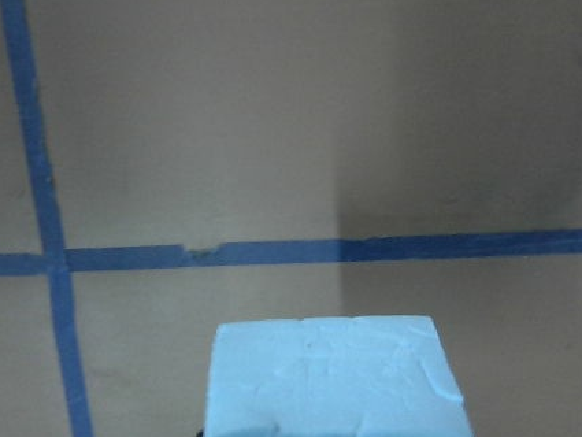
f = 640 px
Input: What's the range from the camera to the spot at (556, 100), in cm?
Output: around 23.2cm
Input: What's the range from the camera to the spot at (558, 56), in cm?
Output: around 22.8cm
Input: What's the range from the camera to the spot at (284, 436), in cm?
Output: around 12.6cm
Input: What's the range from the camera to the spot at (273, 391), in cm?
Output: around 13.7cm
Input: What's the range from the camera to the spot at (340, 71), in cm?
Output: around 23.5cm
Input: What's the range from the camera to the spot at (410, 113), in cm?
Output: around 23.7cm
